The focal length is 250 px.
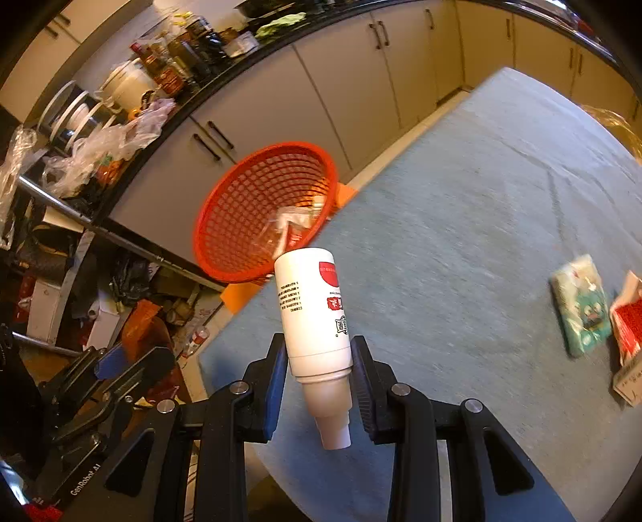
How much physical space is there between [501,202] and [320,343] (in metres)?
0.214

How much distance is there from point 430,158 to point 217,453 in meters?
0.281

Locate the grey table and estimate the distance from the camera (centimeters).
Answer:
[462, 225], 18.7 centimeters

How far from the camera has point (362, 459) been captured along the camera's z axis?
0.507 feet

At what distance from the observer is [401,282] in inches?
7.58

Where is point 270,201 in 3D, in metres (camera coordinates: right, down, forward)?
(-0.077, -0.125, 0.392)

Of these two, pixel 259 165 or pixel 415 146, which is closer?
pixel 415 146

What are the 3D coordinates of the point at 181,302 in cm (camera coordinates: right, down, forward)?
(-68.0, 12.8, 110.3)

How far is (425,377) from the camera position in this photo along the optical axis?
0.531 feet

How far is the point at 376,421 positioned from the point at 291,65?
873mm

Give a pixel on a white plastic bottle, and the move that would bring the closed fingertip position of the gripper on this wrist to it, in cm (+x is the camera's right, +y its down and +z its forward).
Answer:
(315, 317), offset (-0.1, -1.9, -2.7)

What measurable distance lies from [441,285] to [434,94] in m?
1.452

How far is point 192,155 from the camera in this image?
1.986 ft

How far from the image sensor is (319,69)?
61.8 centimetres

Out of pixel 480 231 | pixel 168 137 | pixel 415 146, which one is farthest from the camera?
pixel 168 137

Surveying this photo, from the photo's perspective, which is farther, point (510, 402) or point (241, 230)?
point (241, 230)

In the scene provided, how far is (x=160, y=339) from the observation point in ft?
0.381

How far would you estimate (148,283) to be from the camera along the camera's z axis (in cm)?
78.2

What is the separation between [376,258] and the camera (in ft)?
0.678
